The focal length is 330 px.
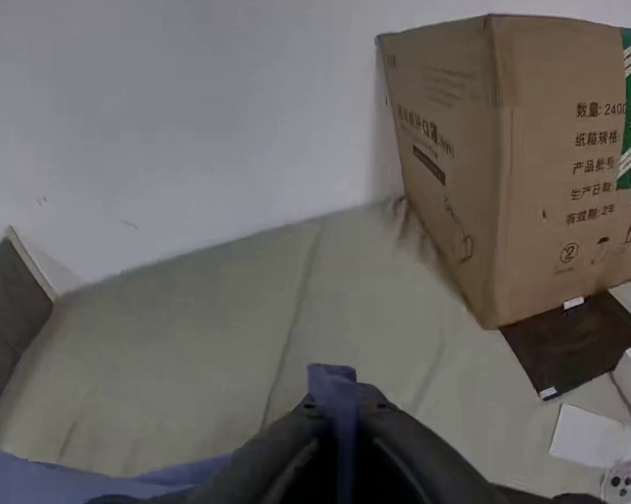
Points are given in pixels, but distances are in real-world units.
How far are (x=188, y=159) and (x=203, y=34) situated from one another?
14.77 inches

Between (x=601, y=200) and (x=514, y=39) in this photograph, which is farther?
(x=601, y=200)

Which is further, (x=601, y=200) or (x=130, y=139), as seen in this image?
(x=130, y=139)

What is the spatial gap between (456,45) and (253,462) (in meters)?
0.493

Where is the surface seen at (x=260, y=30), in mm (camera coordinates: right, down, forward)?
(-160, -597, 745)

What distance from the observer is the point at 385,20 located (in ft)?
2.414

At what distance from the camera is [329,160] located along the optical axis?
0.962m

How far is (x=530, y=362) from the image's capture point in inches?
17.28

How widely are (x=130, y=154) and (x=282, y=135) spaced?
490 mm

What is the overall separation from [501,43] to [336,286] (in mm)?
580

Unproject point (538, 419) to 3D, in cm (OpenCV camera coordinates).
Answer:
(32.0, 24.6, 35.8)

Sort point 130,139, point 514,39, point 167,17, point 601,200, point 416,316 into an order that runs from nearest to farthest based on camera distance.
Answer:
point 514,39, point 601,200, point 416,316, point 167,17, point 130,139

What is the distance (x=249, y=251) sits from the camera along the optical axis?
981mm

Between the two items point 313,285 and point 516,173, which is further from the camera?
point 313,285

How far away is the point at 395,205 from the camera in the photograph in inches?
38.36

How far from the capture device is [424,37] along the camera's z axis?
1.530 ft

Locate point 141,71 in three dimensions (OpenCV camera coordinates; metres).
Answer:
(-0.513, -0.520, 0.774)

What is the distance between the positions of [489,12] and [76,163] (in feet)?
4.549

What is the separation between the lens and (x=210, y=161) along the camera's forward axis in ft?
3.089

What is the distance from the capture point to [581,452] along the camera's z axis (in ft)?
0.944

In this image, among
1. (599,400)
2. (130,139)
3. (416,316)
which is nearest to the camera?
(599,400)

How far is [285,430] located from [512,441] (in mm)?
445

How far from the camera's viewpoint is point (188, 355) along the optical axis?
2.216 ft
